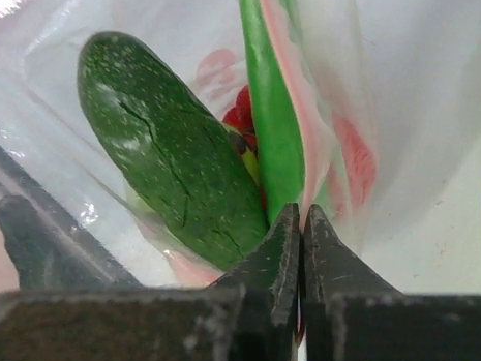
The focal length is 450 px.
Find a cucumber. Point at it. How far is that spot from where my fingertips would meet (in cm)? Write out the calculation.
Where the fingertips would meet: pixel (303, 213), depth ≈ 14.9 cm
Cucumber: pixel (162, 137), depth ≈ 15.4 cm
Ahead = object depth − fingertip depth = 15.4 − 14.9 = 0.5 cm
Right of the fingertips ≈ -4.9 cm
Down from the fingertips ≈ -2.6 cm
Straight-line distance = √(ahead² + right² + down²) = √(0.5² + (-4.9)² + (-2.6)²) = 5.6 cm
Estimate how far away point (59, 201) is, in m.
0.46
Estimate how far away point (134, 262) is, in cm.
42.5
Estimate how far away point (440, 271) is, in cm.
35.5
